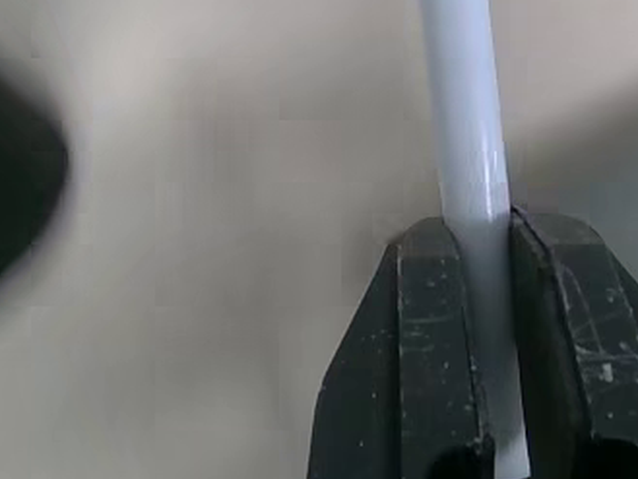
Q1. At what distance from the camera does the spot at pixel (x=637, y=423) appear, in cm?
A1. Approx. 6.1 centimetres

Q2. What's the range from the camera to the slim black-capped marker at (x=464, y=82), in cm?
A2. Approx. 9.0 centimetres

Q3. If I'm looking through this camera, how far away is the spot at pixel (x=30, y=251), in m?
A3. Approx. 0.177 metres

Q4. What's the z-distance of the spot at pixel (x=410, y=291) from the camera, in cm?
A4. Approx. 7.6 centimetres

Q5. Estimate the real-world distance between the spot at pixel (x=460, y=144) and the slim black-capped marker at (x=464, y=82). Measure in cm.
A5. Approx. 0.7 centimetres

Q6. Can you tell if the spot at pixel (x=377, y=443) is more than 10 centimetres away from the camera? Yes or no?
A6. No

